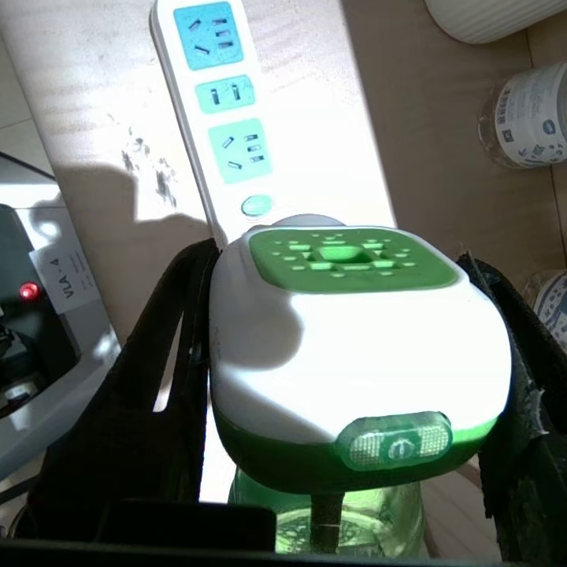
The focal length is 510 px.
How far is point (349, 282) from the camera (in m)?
0.084
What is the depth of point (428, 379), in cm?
7.5
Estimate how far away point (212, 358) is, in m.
0.083
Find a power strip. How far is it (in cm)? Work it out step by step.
Location: (200, 30)
Opposite edges: (180, 126), (263, 98)
Size in pixels = sqrt((263 - 180)^2 + (126 - 98)^2) = 88 px
Actual size: about 5.1 cm
Depth = focal length * actual size / size in pixels = 510 * 5.1 / 88 = 29.6 cm
